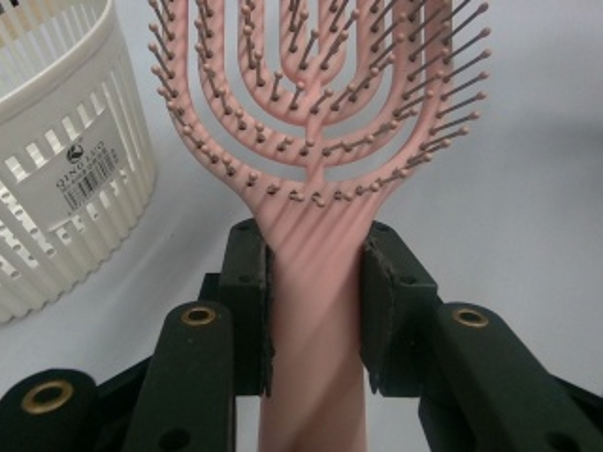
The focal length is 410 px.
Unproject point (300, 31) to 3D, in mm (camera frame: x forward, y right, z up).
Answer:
(78, 0, 37)

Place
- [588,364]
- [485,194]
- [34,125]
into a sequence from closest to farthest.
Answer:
[34,125] → [588,364] → [485,194]

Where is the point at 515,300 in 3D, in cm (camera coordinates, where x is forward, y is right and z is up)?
(20.4, 10.3, -3.6)

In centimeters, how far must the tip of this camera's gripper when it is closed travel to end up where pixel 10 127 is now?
10.4

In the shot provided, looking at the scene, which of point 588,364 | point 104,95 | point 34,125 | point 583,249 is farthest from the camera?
point 583,249

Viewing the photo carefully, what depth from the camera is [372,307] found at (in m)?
0.085

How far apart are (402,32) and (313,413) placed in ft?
0.261

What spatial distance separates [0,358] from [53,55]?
0.166 meters

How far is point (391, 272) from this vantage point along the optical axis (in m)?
0.080

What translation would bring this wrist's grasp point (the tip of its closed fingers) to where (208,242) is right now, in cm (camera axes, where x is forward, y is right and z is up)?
(10.6, -5.3, -0.1)

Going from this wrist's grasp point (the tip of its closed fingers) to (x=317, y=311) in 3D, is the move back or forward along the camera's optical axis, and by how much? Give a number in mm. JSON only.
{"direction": "back", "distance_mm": 29}

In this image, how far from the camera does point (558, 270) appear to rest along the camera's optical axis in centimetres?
21.6

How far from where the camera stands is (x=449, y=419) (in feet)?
0.220

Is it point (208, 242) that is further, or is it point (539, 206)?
point (539, 206)

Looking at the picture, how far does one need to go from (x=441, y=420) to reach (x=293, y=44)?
7.1cm

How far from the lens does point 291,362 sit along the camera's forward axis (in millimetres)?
86

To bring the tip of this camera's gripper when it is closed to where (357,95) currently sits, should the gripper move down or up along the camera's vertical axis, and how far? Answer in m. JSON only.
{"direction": "up", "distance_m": 0.033}

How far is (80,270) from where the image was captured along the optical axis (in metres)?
0.185

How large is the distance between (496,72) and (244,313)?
0.324 metres

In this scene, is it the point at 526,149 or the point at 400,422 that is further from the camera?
the point at 526,149

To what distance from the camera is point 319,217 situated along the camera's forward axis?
7.9 cm

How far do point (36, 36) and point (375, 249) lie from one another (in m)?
0.235

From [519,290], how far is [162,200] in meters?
0.196

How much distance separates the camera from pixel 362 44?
0.081 meters

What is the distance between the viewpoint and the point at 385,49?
3.15 inches

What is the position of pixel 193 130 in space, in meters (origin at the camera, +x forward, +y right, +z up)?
(0.077, -0.021, 0.018)

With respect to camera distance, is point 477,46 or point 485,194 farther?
point 477,46
